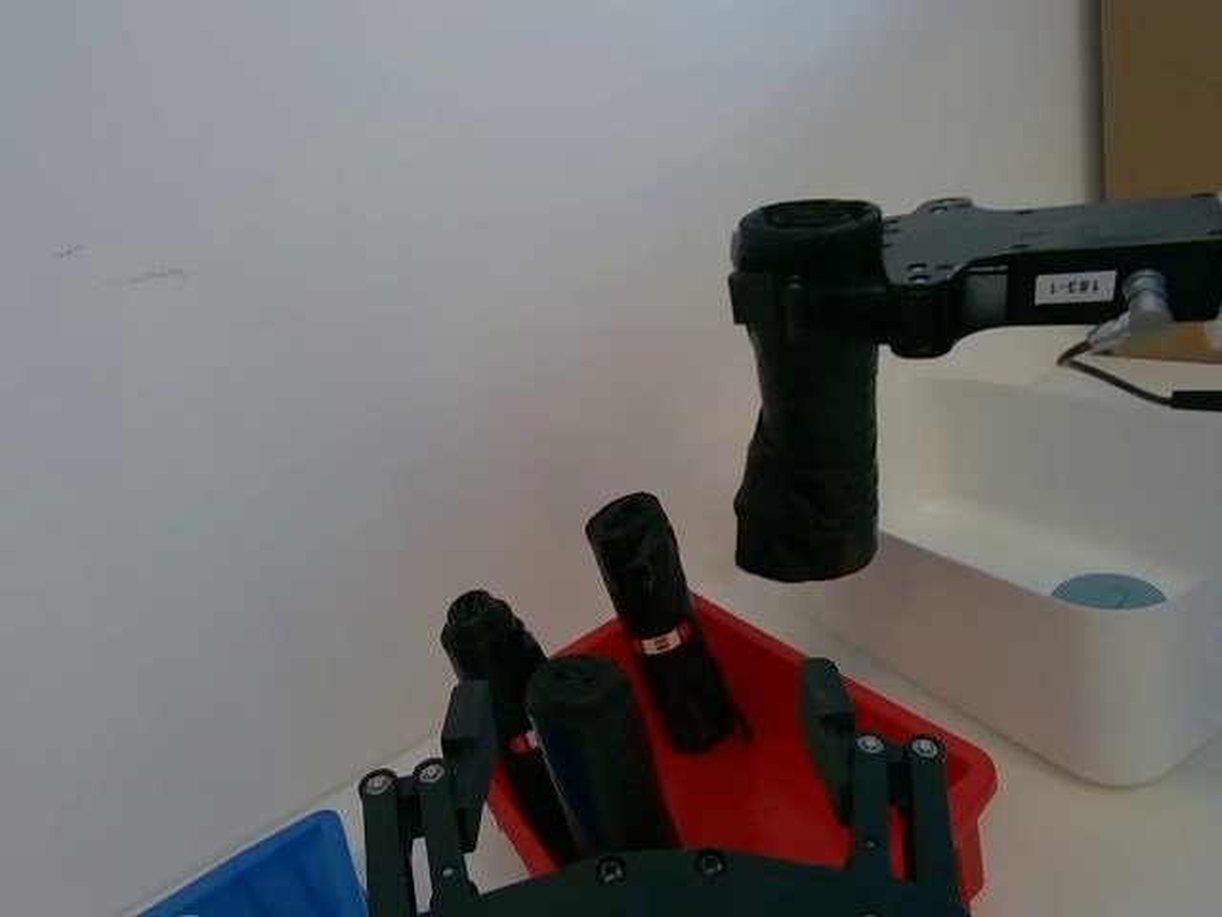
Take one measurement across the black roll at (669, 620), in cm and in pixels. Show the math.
Real size ≈ 4.0 cm
Edge pixels: (628, 636), (694, 611)
Size in the image = sqrt((694 - 628)^2 + (636 - 611)^2) = 71 px
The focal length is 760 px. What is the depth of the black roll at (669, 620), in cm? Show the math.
Depth = focal length * real size / size in the image = 760 * 4.0 / 71 = 42.8 cm
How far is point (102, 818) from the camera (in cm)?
44.2
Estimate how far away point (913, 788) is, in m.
0.149
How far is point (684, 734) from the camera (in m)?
0.440
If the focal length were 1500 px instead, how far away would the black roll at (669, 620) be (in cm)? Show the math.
Depth = focal length * real size / size in the image = 1500 * 4.0 / 71 = 84.5 cm
